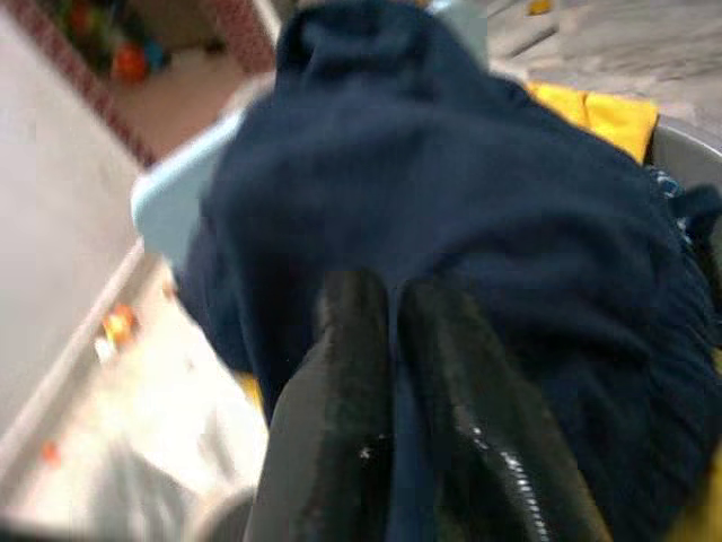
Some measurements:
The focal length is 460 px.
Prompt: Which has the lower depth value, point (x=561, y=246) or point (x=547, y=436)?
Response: Point (x=547, y=436) is nearer.

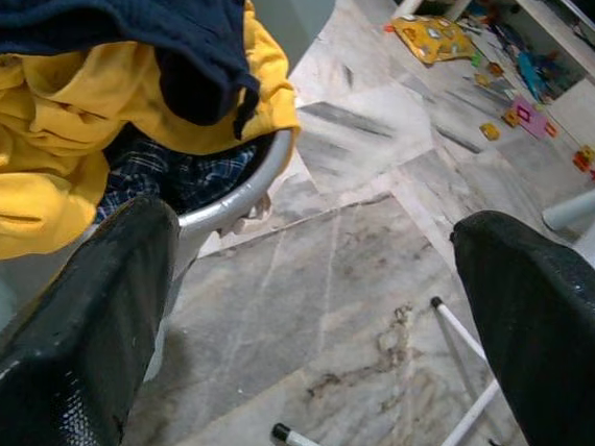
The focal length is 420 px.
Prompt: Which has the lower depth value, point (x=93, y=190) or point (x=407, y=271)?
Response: Point (x=93, y=190) is nearer.

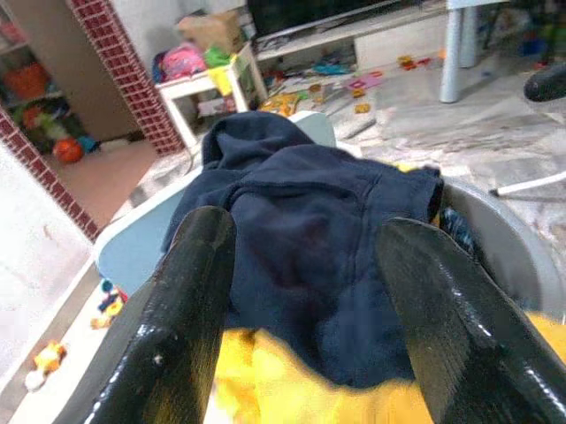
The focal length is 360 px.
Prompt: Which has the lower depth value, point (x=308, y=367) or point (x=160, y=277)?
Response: Point (x=160, y=277) is nearer.

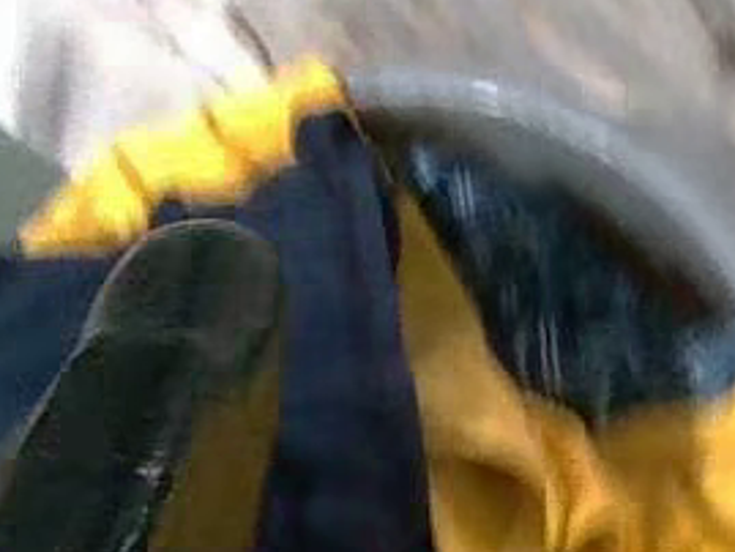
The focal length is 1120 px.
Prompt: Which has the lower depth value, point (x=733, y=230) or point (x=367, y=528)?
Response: Point (x=367, y=528) is nearer.

